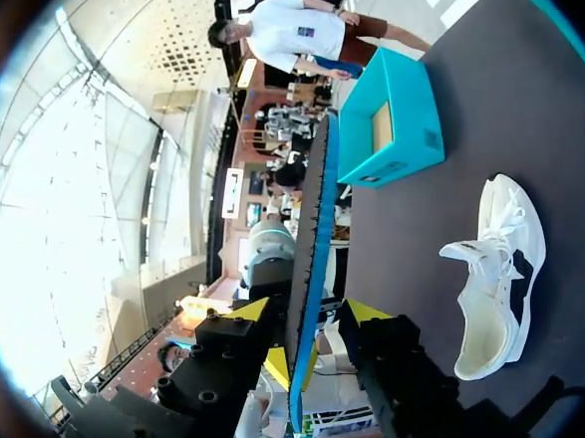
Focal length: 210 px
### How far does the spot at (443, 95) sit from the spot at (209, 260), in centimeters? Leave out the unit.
775.5

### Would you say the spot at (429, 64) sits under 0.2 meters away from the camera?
no

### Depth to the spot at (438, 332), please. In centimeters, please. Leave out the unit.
31.5

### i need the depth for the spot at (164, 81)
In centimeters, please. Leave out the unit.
468.0

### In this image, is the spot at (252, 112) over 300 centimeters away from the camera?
yes

